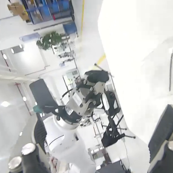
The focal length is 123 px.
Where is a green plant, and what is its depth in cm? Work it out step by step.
Location: (50, 39)
Endpoints: (37, 46), (60, 34)
Apparent size = √((60 − 37)² + (46 − 34)²) = 26 px
Actual size ≈ 111.9 cm
Distance from the camera = focal length × actual size ÷ apparent size = 123 × 111.9 ÷ 26 = 529.4 cm
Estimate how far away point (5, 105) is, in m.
5.136
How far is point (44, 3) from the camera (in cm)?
407.7
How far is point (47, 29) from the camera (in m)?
4.833
